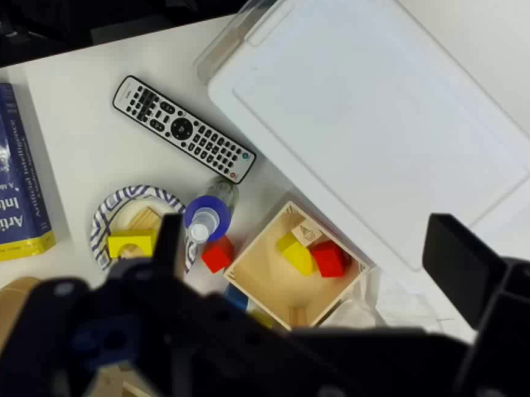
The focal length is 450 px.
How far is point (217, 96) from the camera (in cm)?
48.7
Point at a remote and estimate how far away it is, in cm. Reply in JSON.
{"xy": [184, 130], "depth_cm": 60.3}
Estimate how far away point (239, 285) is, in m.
0.590
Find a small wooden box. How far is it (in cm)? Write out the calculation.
Pixel: (274, 269)
Opposite edges: (256, 235), (336, 306)
Size in pixels = sqrt((336 - 256)^2 + (306 - 235)^2) = 107 px
True size ≈ 14.1 cm
Depth = focal length * true size / size in pixels = 450 * 14.1 / 107 = 59.3 cm
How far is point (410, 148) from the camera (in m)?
0.486
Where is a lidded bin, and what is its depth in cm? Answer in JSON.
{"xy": [380, 112], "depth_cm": 48.1}
